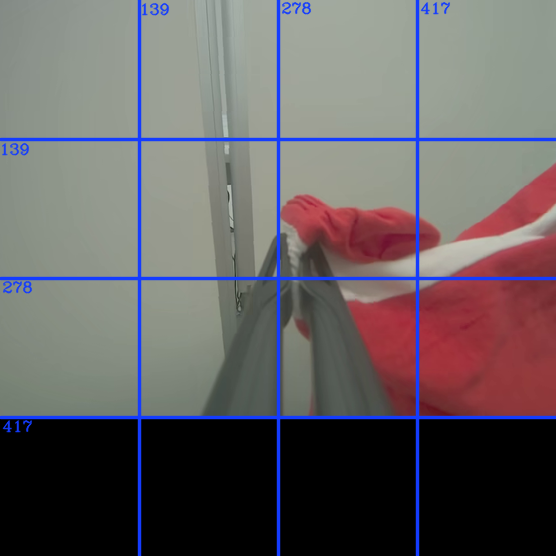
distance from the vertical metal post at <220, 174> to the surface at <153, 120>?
13.1 centimetres

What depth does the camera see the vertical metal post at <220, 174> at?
51.5 centimetres

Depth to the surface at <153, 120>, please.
45.6 centimetres

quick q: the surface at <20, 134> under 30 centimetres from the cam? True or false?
false

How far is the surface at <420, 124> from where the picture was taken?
57.6 centimetres

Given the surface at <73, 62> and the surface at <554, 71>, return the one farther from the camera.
the surface at <554, 71>

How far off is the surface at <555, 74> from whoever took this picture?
61.3 centimetres

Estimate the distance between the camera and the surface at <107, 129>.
43.3 centimetres

